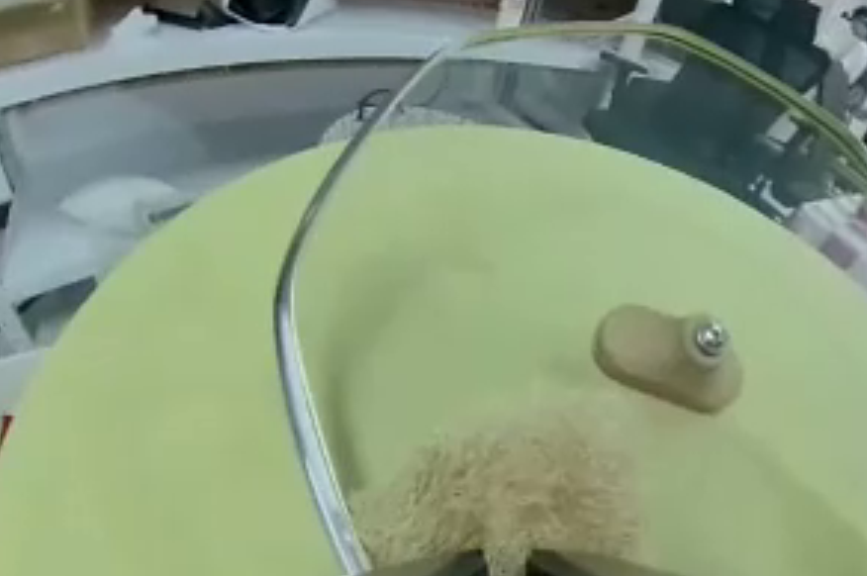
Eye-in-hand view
Give the depth of the knob relative to the camera.
Answer: 18.3 cm
I'm about to grab the knob. How wide is it?
Answer: 3.7 cm
